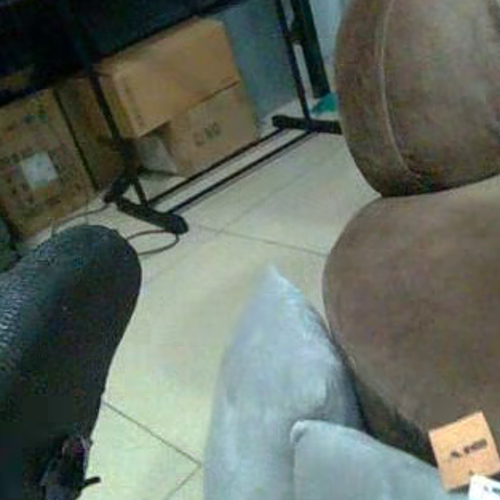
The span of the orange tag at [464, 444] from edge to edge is 44 millimetres.
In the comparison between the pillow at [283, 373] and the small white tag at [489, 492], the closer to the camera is the small white tag.
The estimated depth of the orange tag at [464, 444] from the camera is 474 millimetres.
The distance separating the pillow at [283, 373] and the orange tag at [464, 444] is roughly 198 millimetres.
